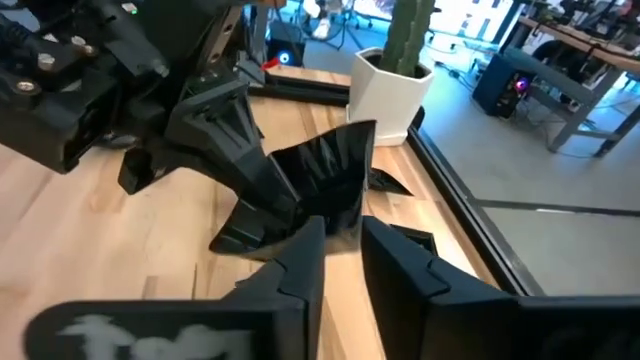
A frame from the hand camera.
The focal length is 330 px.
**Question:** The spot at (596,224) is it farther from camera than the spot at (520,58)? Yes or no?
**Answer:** No

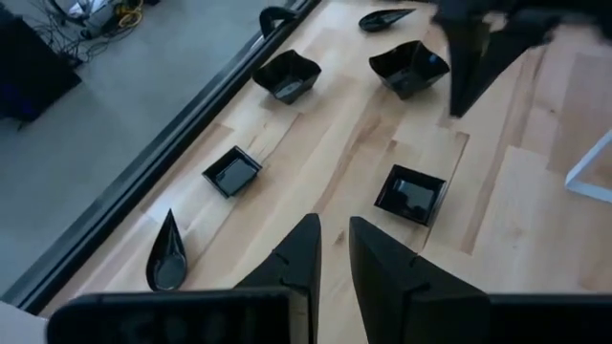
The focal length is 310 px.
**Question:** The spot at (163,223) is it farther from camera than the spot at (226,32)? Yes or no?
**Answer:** No

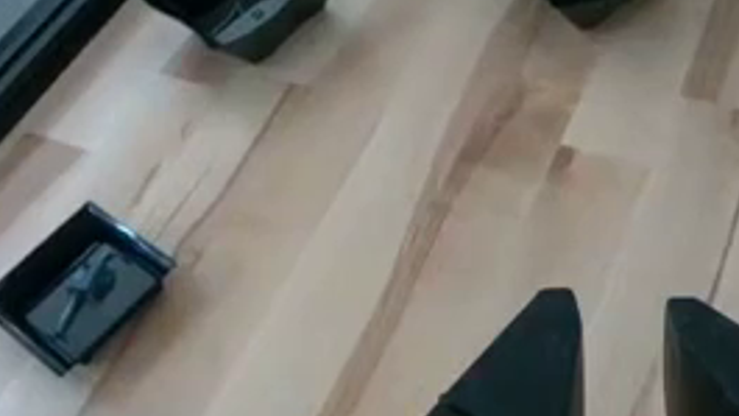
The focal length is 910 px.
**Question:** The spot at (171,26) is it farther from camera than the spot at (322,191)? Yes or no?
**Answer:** Yes

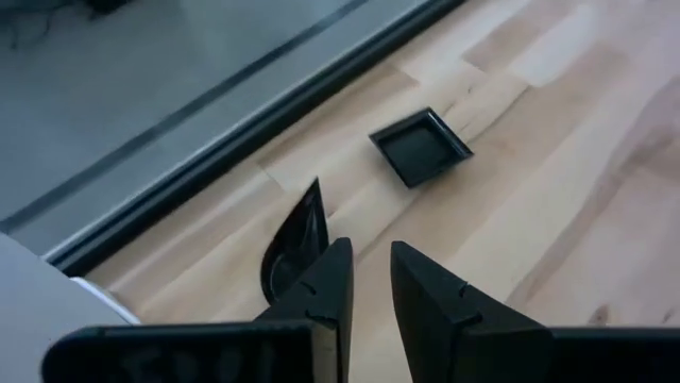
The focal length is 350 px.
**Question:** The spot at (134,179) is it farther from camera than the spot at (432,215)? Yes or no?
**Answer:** Yes

